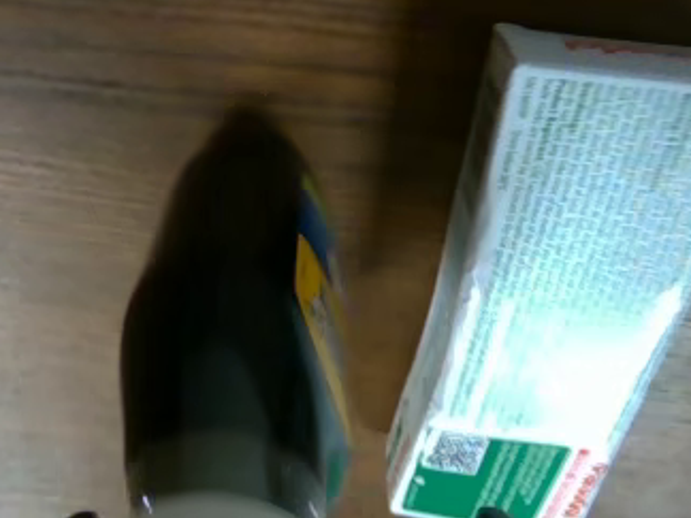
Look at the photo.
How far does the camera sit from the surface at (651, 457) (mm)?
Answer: 208 mm
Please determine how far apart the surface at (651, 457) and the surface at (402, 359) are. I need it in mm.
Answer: 84 mm
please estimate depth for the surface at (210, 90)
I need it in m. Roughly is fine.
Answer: 0.15 m
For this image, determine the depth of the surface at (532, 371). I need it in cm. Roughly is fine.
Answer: 15 cm
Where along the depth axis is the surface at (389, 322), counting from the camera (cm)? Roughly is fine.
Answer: 18 cm
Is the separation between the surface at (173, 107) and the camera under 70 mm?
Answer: no
